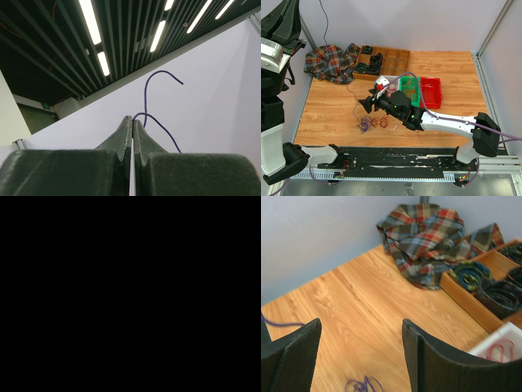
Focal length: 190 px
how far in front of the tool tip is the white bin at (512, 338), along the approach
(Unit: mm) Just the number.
84
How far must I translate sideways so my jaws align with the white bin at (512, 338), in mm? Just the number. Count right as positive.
+270
